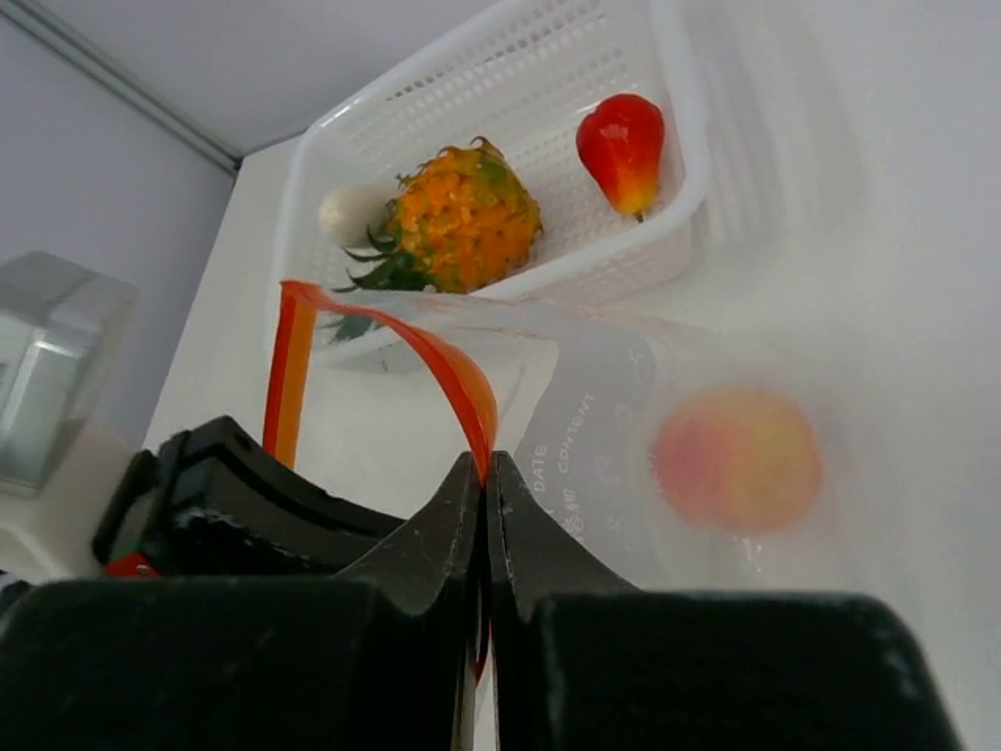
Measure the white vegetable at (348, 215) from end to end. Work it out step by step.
True span: about 5.0 cm
Edge pixels: (318, 215), (385, 215)
Span in pixels = 385 - 318 = 67 px
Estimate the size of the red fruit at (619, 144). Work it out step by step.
True span: about 7.6 cm
Edge pixels: (613, 207), (624, 94)
Span in pixels = sqrt((624 - 613)^2 + (207 - 94)^2) = 114 px
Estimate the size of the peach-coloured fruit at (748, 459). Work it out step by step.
True span: about 9.1 cm
Edge pixels: (654, 473), (818, 449)
Span in pixels = sqrt((818 - 654)^2 + (473 - 449)^2) = 166 px
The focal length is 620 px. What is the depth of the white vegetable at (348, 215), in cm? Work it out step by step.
Distance = focal length * true span / span in pixels = 620 * 5.0 / 67 = 46.3 cm
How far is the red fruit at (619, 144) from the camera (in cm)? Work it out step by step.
Distance = focal length * true span / span in pixels = 620 * 7.6 / 114 = 41.3 cm
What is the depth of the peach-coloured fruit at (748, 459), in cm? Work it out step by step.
Distance = focal length * true span / span in pixels = 620 * 9.1 / 166 = 34.0 cm
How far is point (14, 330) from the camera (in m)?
0.117
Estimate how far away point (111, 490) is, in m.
0.155
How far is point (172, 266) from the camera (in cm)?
84.7
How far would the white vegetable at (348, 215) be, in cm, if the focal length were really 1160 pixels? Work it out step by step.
Distance = focal length * true span / span in pixels = 1160 * 5.0 / 67 = 86.6 cm
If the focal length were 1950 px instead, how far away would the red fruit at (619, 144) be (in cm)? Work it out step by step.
Distance = focal length * true span / span in pixels = 1950 * 7.6 / 114 = 130.0 cm
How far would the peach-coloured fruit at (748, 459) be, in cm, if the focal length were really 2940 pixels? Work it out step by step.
Distance = focal length * true span / span in pixels = 2940 * 9.1 / 166 = 161.2 cm
